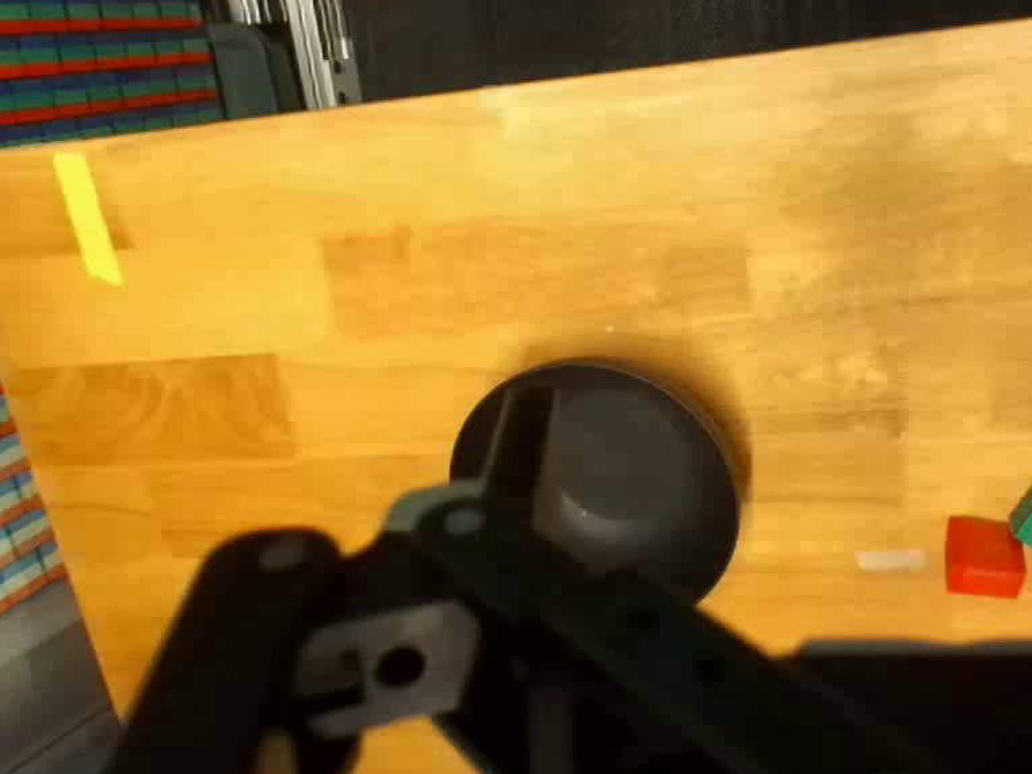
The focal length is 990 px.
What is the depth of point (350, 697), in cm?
11.2
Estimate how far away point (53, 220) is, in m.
0.689
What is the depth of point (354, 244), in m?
0.637
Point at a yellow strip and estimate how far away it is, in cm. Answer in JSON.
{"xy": [68, 160], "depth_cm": 67.0}
